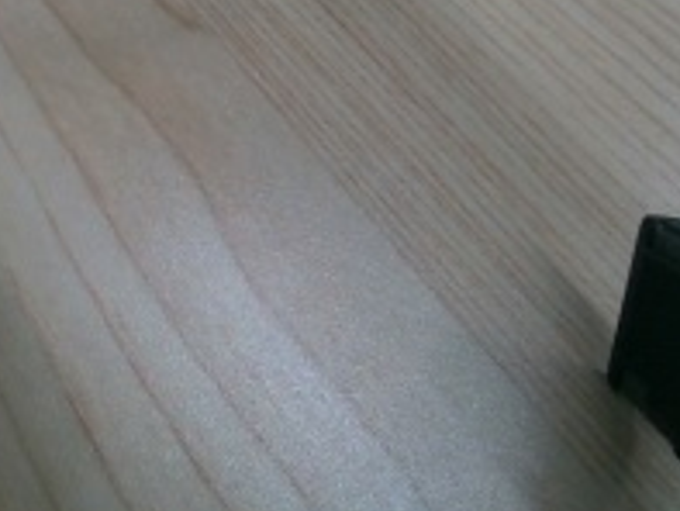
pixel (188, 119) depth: 10.9 centimetres
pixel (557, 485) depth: 9.9 centimetres
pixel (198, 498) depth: 9.0 centimetres
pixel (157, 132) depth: 10.7 centimetres
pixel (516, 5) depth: 12.8 centimetres
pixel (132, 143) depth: 10.6 centimetres
